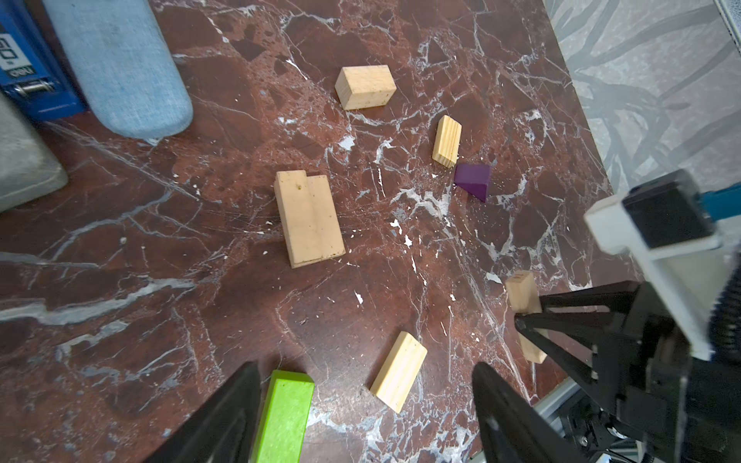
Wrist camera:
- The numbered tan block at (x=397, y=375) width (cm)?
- The numbered tan block at (x=397, y=375): about 3.4 cm.
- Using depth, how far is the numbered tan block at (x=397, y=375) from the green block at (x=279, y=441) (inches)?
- I get 4.3 in.
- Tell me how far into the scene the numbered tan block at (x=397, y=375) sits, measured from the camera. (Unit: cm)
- Roughly 24.2 cm from the viewpoint.
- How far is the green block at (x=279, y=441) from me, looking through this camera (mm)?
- 182 mm or so.
